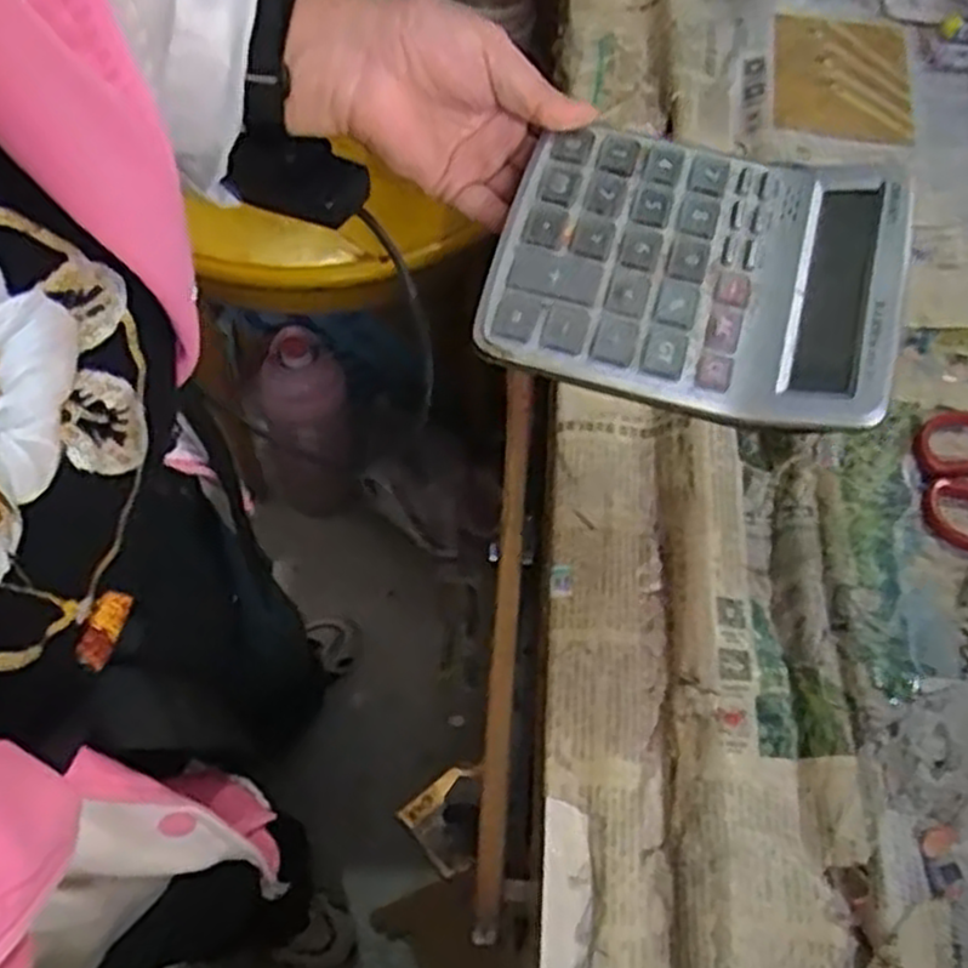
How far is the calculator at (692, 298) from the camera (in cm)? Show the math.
Edges: (493, 254), (902, 312)
Actual size ≈ 17.5 cm
Size in pixels = √((902 - 493)² + (312 - 254)²) = 413 px
Focal length ≈ 920 px
Distance from the camera = focal length · actual size / size in pixels = 920 · 17.5 / 413 = 39.0 cm
